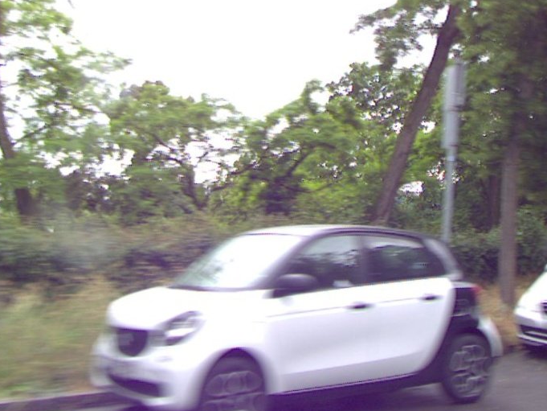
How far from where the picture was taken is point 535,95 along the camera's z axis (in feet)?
42.0

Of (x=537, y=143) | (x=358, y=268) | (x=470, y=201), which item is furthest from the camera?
(x=470, y=201)

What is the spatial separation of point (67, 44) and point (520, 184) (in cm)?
1253

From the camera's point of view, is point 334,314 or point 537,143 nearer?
point 334,314

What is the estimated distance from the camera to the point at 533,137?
1318cm

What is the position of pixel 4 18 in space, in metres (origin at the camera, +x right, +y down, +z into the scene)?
(-6.47, -4.30, 18.48)

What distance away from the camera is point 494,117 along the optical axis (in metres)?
12.8

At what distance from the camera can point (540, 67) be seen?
12.8 m

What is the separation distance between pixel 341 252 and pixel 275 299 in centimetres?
84

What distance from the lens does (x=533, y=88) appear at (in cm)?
1360

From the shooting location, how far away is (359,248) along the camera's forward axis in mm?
6780

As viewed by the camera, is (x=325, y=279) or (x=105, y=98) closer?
(x=325, y=279)

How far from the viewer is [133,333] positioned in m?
5.90

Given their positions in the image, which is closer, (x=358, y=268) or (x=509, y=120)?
(x=358, y=268)

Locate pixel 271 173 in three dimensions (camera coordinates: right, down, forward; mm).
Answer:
(-68, -738, 18876)

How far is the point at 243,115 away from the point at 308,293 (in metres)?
11.9

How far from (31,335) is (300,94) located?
39.6 ft

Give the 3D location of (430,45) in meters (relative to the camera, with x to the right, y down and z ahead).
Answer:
(3.74, -3.68, 19.38)

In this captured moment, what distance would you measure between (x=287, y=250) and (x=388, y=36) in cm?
1159

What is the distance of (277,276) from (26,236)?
642 cm

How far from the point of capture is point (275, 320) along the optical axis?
19.8ft

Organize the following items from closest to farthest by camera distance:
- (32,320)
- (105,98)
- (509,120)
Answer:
(32,320)
(509,120)
(105,98)

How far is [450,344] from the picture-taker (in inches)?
283
